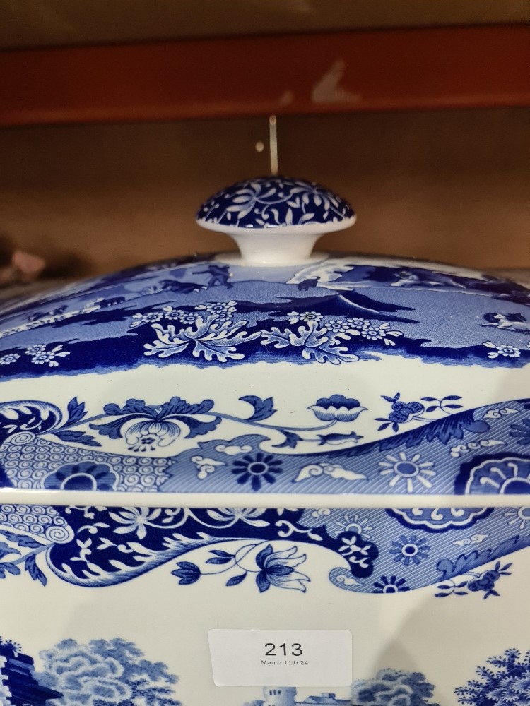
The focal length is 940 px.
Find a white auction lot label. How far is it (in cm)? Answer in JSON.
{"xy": [281, 656], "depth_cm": 24.8}
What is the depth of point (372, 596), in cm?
24.0
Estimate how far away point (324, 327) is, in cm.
27.4
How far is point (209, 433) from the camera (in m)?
0.25
